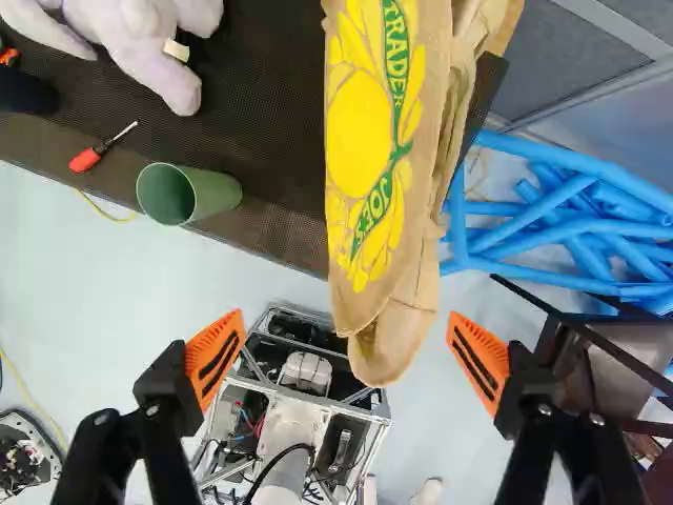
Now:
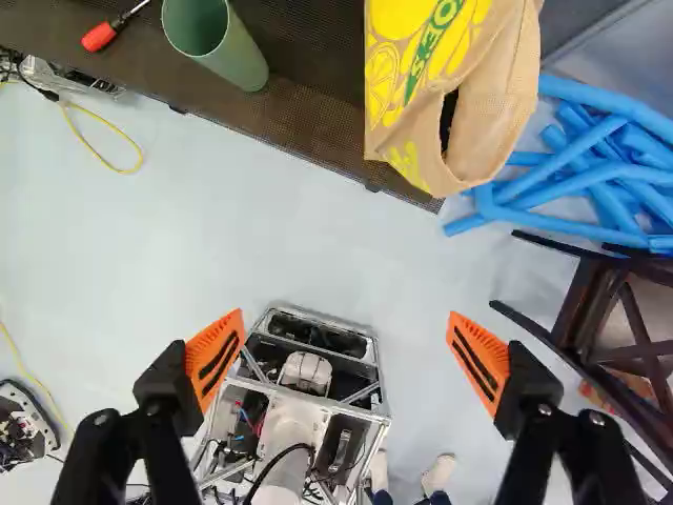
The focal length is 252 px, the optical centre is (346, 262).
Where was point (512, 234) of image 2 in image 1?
[491, 277]
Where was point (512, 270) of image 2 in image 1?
[492, 309]
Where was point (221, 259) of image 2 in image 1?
[213, 300]
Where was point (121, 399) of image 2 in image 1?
hidden
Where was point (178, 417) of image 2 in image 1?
on the gripper
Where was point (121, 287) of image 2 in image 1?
[119, 327]
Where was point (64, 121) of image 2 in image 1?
hidden
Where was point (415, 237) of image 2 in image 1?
hidden
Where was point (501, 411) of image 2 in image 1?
on the gripper
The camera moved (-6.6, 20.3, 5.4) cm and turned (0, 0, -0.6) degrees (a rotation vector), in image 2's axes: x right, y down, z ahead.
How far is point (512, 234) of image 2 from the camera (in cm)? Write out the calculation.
Same point in image 1: (491, 277)
Lens distortion: small
Without the rotation = (491, 277) rotated by (0, 0, 0.6) degrees = (491, 279)
Parallax in y = 279 − 234 = 45 px
Pixels from centre = 279 − 262 = 17 px
Depth = (focal length × move down − pixels from centre × move ahead) ÷ parallax = (252 × 20.3 − 17 × 5.4) ÷ 45 = (5115.6 − 91.8) ÷ 45 = 5023.8 ÷ 45 = 111.6 cm
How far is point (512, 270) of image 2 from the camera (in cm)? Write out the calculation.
Same point in image 1: (492, 309)
Lens distortion: small
Without the rotation = (492, 309) rotated by (0, 0, 0.6) degrees = (491, 311)
Parallax in y = 311 − 270 = 41 px
Pixels from centre = 311 − 262 = 49 px
Depth = (focal length × move down − pixels from centre × move ahead) ÷ parallax = (252 × 20.3 − 49 × 5.4) ÷ 41 = (5115.6 − 264.6) ÷ 41 = 4851 ÷ 41 = 118.3 cm
